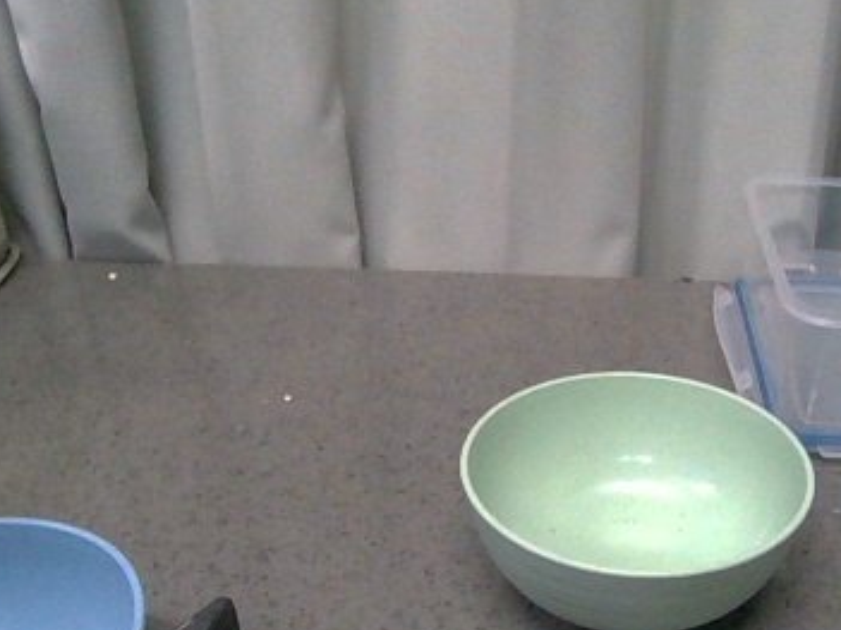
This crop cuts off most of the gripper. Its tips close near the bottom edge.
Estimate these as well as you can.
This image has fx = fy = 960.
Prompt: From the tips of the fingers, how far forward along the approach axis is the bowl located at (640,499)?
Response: ~27.2 cm

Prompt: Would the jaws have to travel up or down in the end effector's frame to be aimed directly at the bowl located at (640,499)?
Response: down

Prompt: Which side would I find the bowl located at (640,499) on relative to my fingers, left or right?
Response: right

